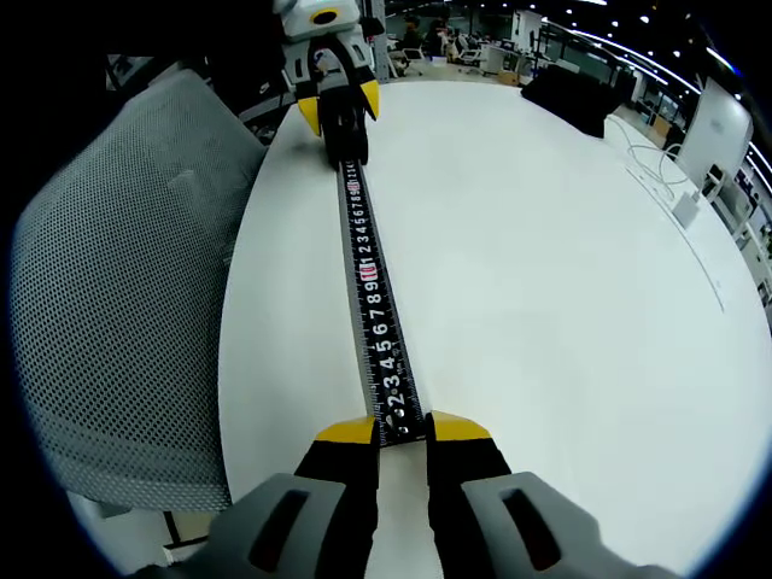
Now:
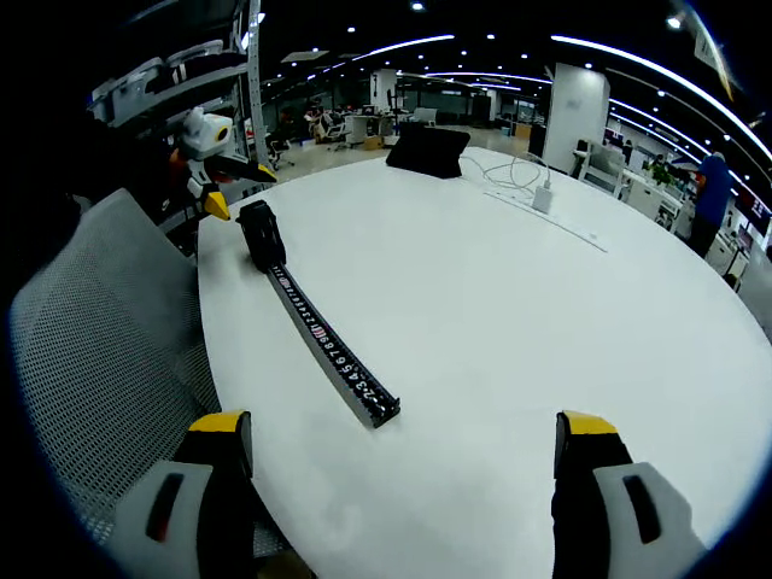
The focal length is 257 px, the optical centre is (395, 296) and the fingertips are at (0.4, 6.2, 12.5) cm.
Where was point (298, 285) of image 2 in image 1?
[368, 195]
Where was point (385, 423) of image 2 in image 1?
[398, 443]
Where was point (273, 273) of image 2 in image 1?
[343, 171]
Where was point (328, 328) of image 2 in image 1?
[383, 270]
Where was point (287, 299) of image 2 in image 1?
[345, 211]
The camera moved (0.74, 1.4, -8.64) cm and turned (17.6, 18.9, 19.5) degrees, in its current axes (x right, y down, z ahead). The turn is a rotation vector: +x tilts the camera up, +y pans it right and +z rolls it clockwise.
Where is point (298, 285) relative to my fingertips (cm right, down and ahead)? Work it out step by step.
Same point in image 1: (368, 195)
Lens distortion: too large to triangulate
Estimated depth: about 30.2 cm
Right of the camera: about -12.1 cm
Down from the camera: about -1.4 cm
Offset = (right, down, depth) - fingertips = (-12.1, -1.4, 30.2) - (0.4, 6.2, 12.5) = (-12.5, -7.6, 17.7) cm
Between the fingers? no
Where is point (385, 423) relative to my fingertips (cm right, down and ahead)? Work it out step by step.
Same point in image 1: (398, 443)
Lens distortion: large, but it has little effect on this depth
Corrected for the turn = (398, 443) rotated by (-17.6, -18.9, -19.5) degrees = (382, 582)
Shift in y = 582 - 423 = 159 px
Pixels from centre = 582 - 296 = 286 px
Depth = (focal length * move down - pixels from centre * move ahead) / shift = (257 * 1.4 - 286 * (-8.64)) / 159 = (359.8 - (-2471.04)) / 159 = 2830.84 / 159 = 17.8 cm
Right of the camera: about -0.8 cm
Down from the camera: about 9.7 cm
Offset = (right, down, depth) - fingertips = (-0.8, 9.7, 17.8) - (0.4, 6.2, 12.5) = (-1.2, 3.5, 5.3) cm
Between the fingers? no
